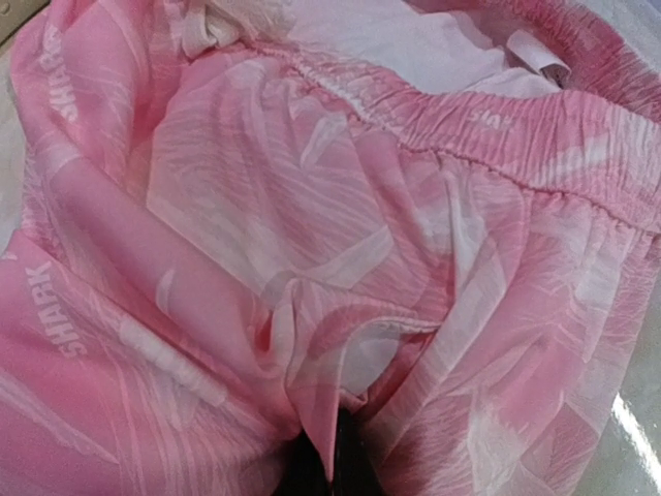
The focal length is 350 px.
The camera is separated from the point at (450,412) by 0.078 m.
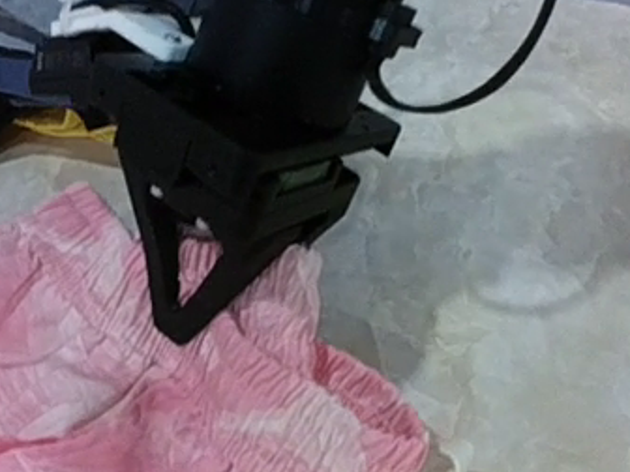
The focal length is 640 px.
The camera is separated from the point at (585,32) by 0.395 m.
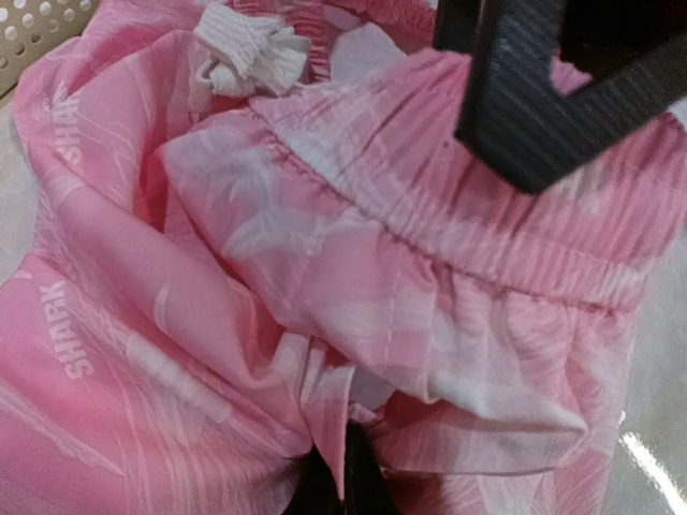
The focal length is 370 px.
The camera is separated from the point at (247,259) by 0.074 m.
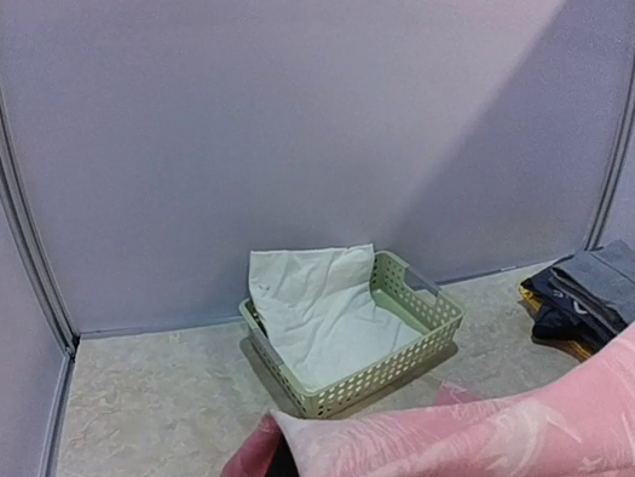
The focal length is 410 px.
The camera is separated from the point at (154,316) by 0.678 m.
